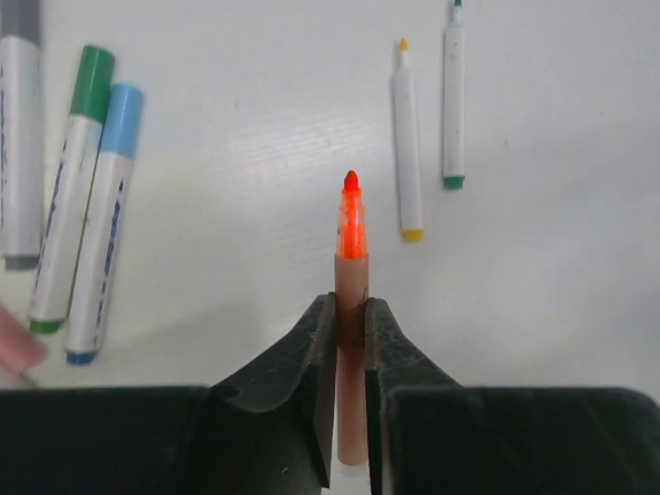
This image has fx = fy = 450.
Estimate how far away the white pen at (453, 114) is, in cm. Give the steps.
Actual size ≈ 10.7 cm
Endpoints: (453, 6), (453, 188)
Size in pixels = 188 - 6 = 182 px
Depth = focal length · actual size / size in pixels = 450 · 10.7 / 182 = 26.5 cm
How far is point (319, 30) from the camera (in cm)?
23.2
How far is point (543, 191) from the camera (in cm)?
30.0
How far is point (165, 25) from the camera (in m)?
0.203
